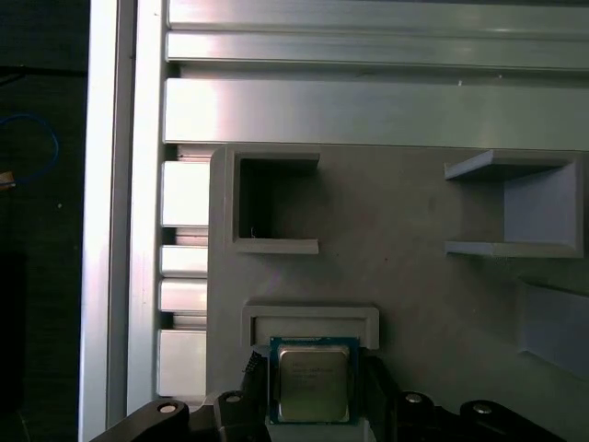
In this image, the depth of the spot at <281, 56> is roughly 6.8 inches.
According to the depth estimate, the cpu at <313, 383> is 5.9 inches from the camera.
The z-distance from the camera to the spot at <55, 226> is 40.1 inches.
